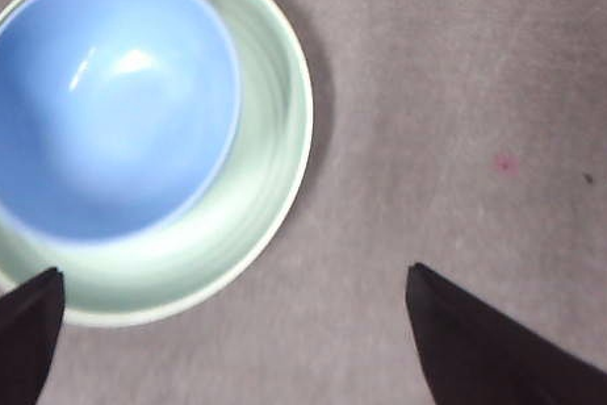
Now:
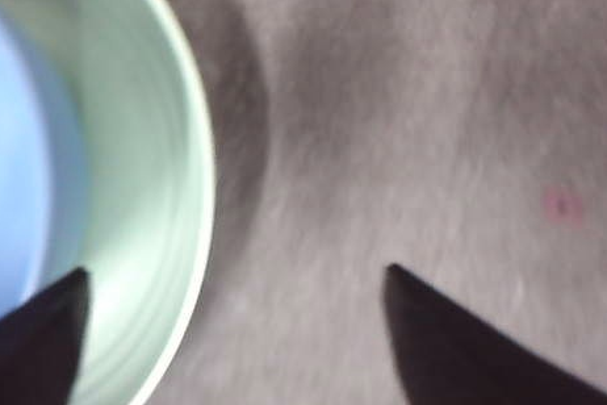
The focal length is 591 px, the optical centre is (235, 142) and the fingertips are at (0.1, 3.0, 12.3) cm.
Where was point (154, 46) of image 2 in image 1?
[268, 55]
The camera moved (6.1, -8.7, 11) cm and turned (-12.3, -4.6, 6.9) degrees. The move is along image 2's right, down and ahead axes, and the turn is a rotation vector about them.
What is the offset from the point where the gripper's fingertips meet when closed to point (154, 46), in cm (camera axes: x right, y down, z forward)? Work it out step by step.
Match in image 1: (268, 55)
Lens distortion: small
Without the rotation = (268, 55) rotated by (12.3, 4.6, -6.9) degrees = (300, -89)
Parallax in x = 300 - 154 = 146 px
Pixels from centre = 300 - 235 = 65 px
Depth = (focal length * move right - pixels from centre * move ahead) / parallax = (591 * 6.1 - 65 * 11) / 146 = (3605.1 - 715) / 146 = 2890.1 / 146 = 19.8 cm
Right of the camera = (x - centre x) * depth / focal length = (154 - 235) * 19.8 / 591 = -2.7 cm
Down from the camera = (y - centre y) * depth / focal length = (46 - 142) * 19.8 / 591 = -3.2 cm
From the fingertips = (right, down, depth) - fingertips = (-2.7, -3.2, 19.8) - (0.1, 3.0, 12.3) = (-2.8, -6.2, 7.5) cm
Between the fingers? no
